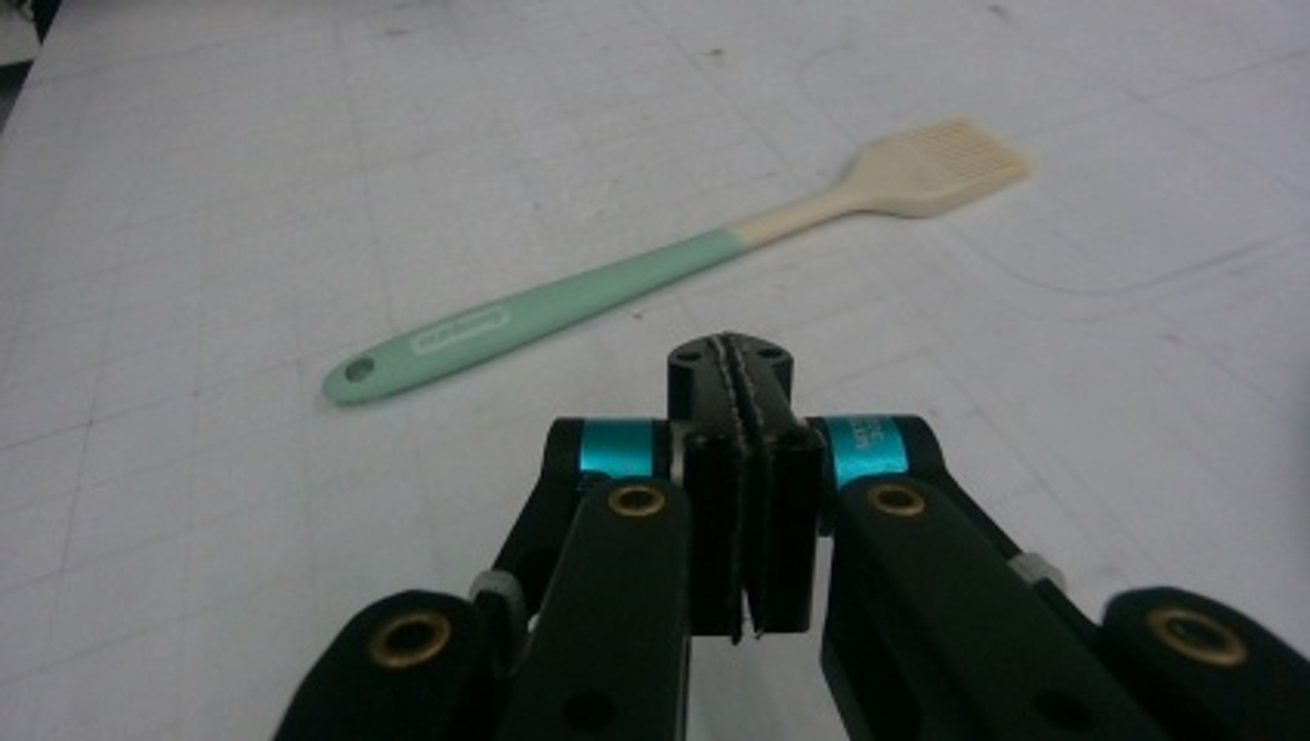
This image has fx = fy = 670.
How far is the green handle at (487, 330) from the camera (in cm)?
16.6
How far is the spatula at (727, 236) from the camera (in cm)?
18.7
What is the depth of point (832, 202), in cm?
18.9
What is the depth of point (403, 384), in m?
0.156
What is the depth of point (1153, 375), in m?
0.150
